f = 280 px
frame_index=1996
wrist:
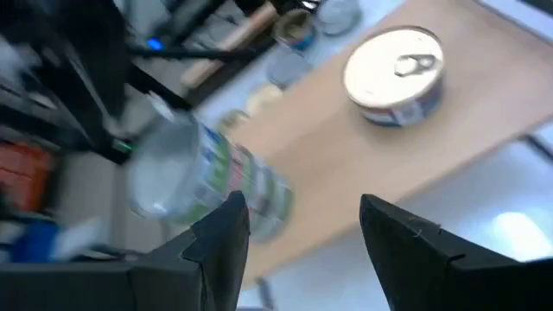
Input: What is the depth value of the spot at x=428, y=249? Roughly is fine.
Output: 6 cm
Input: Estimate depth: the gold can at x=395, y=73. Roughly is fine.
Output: 24 cm
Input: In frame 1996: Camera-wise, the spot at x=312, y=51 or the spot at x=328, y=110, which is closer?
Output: The spot at x=328, y=110
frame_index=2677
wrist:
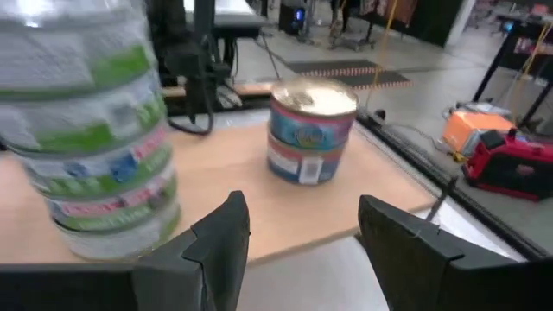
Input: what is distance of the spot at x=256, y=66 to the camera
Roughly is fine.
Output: 354 cm
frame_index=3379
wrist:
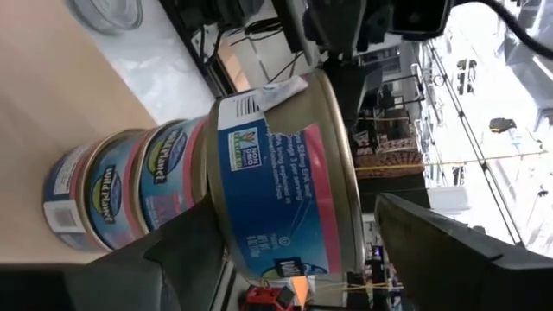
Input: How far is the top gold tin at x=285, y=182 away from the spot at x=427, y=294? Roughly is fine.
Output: 5 cm
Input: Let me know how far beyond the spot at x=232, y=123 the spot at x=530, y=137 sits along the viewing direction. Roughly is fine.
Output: 333 cm
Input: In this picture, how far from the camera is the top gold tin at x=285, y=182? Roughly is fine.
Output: 9 cm
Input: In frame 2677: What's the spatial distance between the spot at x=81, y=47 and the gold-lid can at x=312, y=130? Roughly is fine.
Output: 17 cm
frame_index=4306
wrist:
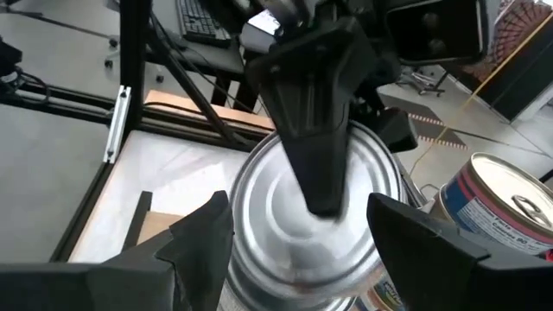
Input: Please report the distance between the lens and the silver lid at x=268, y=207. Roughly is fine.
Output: 14 cm
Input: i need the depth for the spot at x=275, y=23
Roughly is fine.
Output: 15 cm
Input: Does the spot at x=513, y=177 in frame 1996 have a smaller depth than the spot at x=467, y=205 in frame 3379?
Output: Yep
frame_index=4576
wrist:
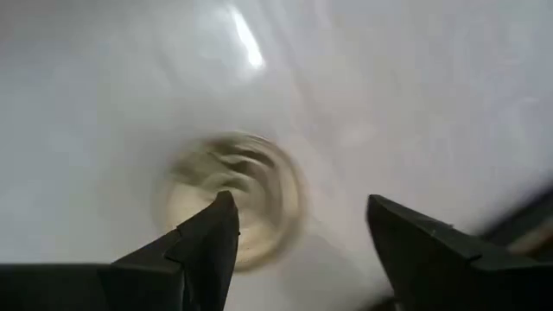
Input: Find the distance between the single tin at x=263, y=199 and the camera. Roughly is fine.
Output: 21 cm
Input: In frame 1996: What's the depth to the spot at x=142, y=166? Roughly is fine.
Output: 23 cm
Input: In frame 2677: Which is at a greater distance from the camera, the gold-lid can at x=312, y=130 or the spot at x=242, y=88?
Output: The spot at x=242, y=88
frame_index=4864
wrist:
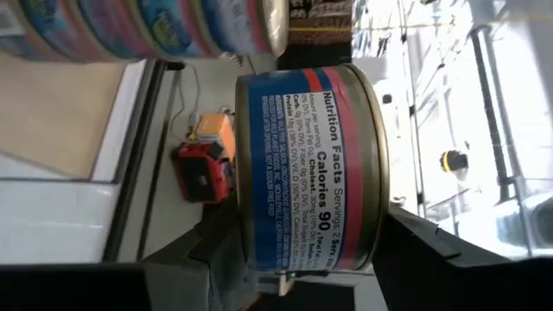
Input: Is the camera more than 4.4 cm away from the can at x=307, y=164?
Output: Yep
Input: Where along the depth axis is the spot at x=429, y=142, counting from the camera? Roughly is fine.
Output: 356 cm
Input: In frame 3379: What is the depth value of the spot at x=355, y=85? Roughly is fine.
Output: 24 cm
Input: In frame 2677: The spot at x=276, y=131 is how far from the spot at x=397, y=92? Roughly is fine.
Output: 342 cm
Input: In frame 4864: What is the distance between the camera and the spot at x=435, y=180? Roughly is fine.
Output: 342 cm
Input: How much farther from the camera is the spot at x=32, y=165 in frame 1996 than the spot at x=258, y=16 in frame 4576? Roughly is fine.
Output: 238 cm
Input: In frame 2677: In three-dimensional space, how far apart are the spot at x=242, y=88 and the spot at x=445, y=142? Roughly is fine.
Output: 226 cm
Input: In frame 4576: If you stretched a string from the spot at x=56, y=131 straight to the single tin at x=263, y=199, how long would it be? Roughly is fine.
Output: 14 cm
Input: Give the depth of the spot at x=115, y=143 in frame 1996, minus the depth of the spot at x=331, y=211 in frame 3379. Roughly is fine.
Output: 67 cm
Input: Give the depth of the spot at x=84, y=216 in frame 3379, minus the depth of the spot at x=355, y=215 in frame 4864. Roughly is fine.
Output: 6 cm
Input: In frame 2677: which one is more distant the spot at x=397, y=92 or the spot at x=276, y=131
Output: The spot at x=397, y=92
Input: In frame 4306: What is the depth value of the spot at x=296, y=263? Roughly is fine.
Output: 12 cm
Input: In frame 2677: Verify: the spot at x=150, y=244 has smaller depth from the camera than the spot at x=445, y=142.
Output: Yep
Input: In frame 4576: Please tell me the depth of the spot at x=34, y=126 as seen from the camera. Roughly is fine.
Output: 17 cm
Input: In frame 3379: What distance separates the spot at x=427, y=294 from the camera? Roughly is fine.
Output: 8 cm
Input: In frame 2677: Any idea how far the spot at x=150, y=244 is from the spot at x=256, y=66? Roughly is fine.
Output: 356 cm
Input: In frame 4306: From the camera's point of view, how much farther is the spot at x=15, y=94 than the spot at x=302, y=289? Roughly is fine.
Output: 43 cm
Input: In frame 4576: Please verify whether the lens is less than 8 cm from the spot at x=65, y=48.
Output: Nope
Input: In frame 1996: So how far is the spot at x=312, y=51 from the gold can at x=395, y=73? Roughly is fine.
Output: 37 cm
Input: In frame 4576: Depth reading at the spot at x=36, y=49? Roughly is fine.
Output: 16 cm
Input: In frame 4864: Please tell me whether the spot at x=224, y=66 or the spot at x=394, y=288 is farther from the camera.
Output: The spot at x=224, y=66
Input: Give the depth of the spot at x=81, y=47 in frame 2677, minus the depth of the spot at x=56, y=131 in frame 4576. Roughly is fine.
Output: -5 cm
